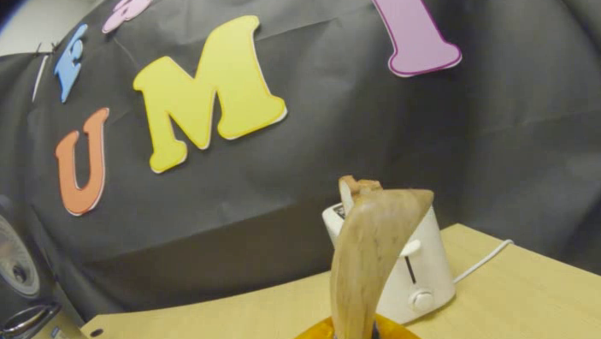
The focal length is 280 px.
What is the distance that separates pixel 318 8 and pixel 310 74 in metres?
0.185

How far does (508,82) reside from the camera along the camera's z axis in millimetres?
419

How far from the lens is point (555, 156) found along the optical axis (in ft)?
1.284

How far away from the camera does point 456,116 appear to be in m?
0.464

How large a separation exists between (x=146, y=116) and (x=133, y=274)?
456 millimetres

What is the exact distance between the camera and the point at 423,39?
0.446 meters

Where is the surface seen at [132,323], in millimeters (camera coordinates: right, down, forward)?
(-477, 417, 535)

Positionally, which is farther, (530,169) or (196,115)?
(196,115)

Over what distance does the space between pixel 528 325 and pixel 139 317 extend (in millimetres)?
847

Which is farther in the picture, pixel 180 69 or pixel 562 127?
pixel 180 69

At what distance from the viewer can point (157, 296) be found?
0.616 metres

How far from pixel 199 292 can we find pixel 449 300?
1.834ft

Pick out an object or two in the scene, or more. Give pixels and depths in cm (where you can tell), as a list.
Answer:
- toaster (407, 264): 26.1 cm
- rice cooker (35, 337)

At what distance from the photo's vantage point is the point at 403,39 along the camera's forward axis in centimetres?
45.5

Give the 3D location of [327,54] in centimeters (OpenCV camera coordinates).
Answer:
(4.2, -25.1, 49.6)

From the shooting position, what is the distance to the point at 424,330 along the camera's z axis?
26.2cm

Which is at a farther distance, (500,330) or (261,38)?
(261,38)

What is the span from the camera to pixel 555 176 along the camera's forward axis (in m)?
0.392
